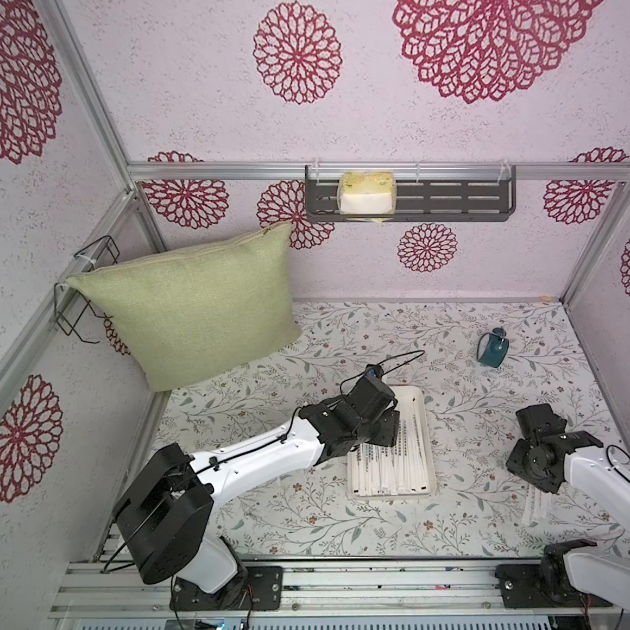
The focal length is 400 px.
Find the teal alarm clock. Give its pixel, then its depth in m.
(497, 344), 1.023 m
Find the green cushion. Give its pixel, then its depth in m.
(226, 302), 0.834 m
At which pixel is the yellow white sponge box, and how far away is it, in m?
(368, 196), 0.921 m
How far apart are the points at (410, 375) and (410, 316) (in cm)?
21.4
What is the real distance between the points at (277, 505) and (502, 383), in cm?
62.9
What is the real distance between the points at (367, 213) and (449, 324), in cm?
43.8
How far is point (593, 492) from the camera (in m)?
0.565
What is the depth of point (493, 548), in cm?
80.3
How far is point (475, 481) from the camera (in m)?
0.891
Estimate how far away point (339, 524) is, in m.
0.837
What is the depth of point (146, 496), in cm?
45.1
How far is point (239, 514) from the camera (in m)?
0.846
